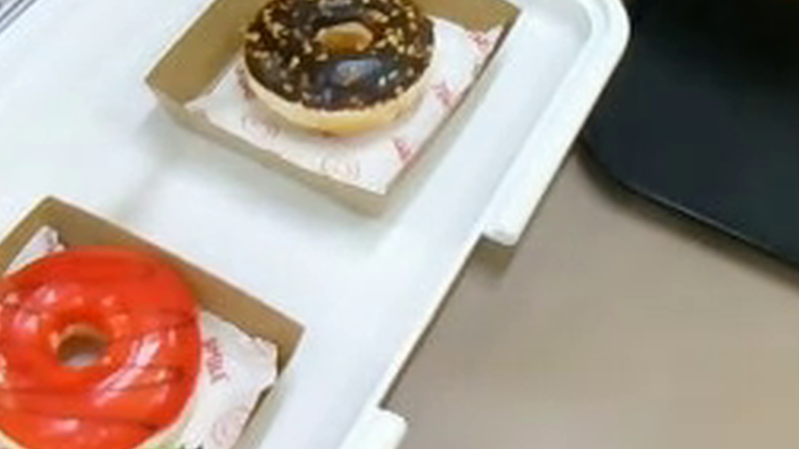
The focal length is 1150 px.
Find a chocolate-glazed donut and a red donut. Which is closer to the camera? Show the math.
Chocolate-glazed donut: at (342, 46), depth: about 53.8 cm
Red donut: at (87, 345), depth: about 41.9 cm
Depths: 41.9 < 53.8
Closer: red donut
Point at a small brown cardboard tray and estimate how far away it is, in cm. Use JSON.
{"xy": [198, 58], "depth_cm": 52.9}
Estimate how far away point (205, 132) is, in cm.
50.9
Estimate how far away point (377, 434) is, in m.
0.43
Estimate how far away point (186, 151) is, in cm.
51.8
